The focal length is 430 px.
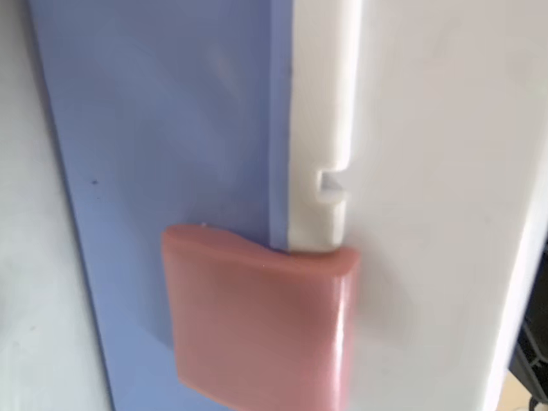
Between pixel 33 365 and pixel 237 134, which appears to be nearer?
pixel 237 134

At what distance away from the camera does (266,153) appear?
90mm

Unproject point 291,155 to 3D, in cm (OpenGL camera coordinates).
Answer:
(0.4, 1.0, -8.8)

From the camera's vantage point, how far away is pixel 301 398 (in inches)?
4.11

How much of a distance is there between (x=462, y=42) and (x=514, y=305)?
52 millimetres

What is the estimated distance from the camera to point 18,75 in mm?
107

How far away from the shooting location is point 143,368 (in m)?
0.143

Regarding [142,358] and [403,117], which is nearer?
[403,117]

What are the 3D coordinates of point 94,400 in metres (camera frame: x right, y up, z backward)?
(-0.063, -0.064, -0.152)

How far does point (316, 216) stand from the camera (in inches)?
3.60

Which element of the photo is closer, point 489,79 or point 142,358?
point 489,79

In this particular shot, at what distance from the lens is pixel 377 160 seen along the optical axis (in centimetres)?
8.3

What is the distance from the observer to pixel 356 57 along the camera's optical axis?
0.073 m

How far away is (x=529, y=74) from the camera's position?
64mm

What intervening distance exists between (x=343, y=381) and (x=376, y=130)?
59 mm

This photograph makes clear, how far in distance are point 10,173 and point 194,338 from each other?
2.37 inches

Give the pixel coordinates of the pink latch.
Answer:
[257,332]
